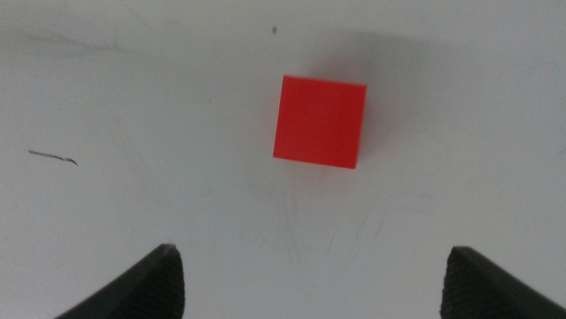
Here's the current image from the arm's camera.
Input: Report the depth value at the spot at (11,100). Use centimetres.
Output: About 32.1cm
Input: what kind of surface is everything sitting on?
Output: it's a plain, flat, whitish-grey surface with a few scuffs and marks.
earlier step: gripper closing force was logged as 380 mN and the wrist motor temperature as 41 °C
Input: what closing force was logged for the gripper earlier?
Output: the gripper closing force was logged as 380 mN.
Input: Who's closer to the camera, the red cube at (320,121) or the spot at (455,260)?
Output: The spot at (455,260)
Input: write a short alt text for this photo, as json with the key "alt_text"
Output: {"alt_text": "a red block on a pale, marked surface, with two dark gripper fingers at the bottom edge"}
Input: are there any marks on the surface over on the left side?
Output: yes, there's a short dark line, like a scratch or pen mark, on the left.
